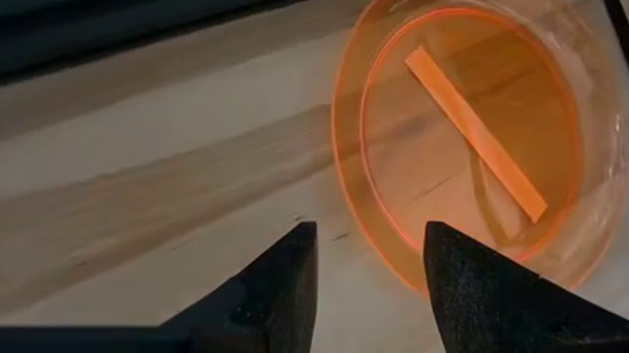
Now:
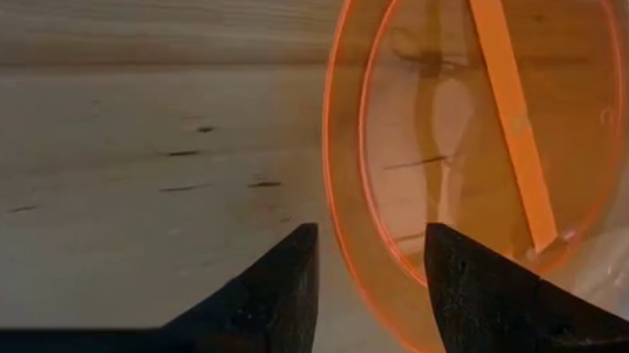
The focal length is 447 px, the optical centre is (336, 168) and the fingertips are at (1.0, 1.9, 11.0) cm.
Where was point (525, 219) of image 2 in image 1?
[516, 203]
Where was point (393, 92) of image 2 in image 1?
[389, 157]
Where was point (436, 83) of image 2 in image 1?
[417, 139]
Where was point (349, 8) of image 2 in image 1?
[335, 122]
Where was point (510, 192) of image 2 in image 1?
[498, 188]
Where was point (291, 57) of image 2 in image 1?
[315, 165]
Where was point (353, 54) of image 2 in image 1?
[351, 147]
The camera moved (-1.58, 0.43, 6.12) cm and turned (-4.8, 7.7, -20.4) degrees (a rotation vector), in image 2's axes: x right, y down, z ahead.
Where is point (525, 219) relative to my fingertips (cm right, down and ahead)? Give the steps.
Same point in image 1: (516, 203)
Lens distortion: small
With the camera's turn undone = (516, 203) rotated by (4.8, -7.7, 20.4) degrees = (434, 213)
Disparity in x = 434 - 525 = -91 px
Pixels from centre = 434 - 336 = 98 px
Depth = (focal length × move right - pixels from centre × move ahead) / disparity = (447 × (-1.58) - 98 × 6.12) / (-91) = (-706.26 - 599.76) / (-91) = -1306.02 / (-91) = 14.4 cm
Right of the camera = (x - centre x) × depth / focal length = (525 - 336) × 14.4 / 447 = 6.1 cm
Down from the camera = (y - centre y) × depth / focal length = (219 - 168) × 14.4 / 447 = 1.6 cm
From the fingertips = (right, down, depth) - fingertips = (6.1, 1.6, 14.4) - (1.0, 1.9, 11.0) = (5.1, -0.3, 3.4) cm
Between the fingers? no
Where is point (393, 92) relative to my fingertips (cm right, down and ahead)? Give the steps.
Same point in image 1: (389, 157)
Lens distortion: small
With the camera's turn undone = (389, 157) rotated by (4.8, -7.7, 20.4) degrees = (337, 129)
Disparity in x = 337 - 393 = -56 px
Pixels from centre = 337 - 336 = 1 px
Depth = (focal length × move right - pixels from centre × move ahead) / disparity = (447 × (-1.58) - 1 × 6.12) / (-56) = (-706.26 - 6.12) / (-56) = -712.38 / (-56) = 12.7 cm
Right of the camera = (x - centre x) × depth / focal length = (393 - 336) × 12.7 / 447 = 1.6 cm
Down from the camera = (y - centre y) × depth / focal length = (92 - 168) × 12.7 / 447 = -2.2 cm
From the fingertips = (right, down, depth) - fingertips = (1.6, -2.2, 12.7) - (1.0, 1.9, 11.0) = (0.6, -4.1, 1.7) cm
Between the fingers? no
